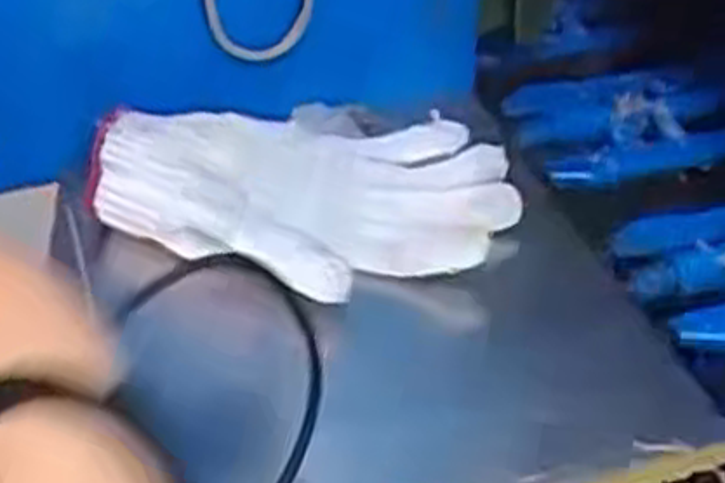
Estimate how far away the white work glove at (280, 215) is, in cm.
58.9
